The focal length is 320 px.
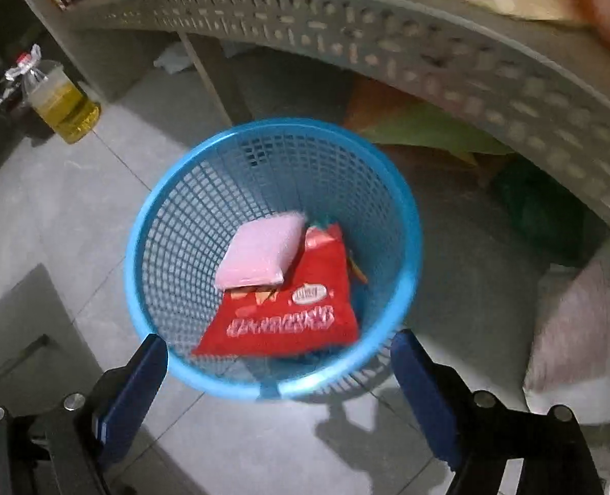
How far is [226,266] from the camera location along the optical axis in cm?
33.9

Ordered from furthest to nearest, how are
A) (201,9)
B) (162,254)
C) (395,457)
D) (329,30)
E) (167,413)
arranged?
(167,413)
(395,457)
(162,254)
(201,9)
(329,30)

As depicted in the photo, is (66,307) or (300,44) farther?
(66,307)

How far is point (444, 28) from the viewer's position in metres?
0.10

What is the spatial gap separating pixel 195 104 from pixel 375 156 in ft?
1.96

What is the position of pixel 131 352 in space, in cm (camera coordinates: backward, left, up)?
(-44.3, 28.5, -17.4)

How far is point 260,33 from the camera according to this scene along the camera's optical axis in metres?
0.19

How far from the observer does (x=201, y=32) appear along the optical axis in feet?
0.75

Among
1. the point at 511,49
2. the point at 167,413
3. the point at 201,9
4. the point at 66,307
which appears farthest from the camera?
the point at 66,307

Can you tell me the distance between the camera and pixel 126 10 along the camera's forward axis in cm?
27.0

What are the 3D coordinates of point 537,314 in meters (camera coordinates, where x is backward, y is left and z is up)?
(-0.355, -0.337, -0.093)

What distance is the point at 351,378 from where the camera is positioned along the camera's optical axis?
15.12 inches

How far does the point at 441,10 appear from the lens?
0.10 m

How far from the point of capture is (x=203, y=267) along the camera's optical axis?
0.35m

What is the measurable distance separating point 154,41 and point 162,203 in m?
0.84

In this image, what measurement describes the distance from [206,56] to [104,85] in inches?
26.25

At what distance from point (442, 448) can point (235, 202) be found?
0.33m

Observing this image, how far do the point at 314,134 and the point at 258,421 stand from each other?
1.184 feet

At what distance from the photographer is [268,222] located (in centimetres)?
37.3

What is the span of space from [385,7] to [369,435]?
427mm

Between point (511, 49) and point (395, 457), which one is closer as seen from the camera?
point (511, 49)

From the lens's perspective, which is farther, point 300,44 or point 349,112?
point 349,112

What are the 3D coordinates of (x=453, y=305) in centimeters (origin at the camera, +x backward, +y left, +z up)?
(-39.8, -20.7, -7.9)
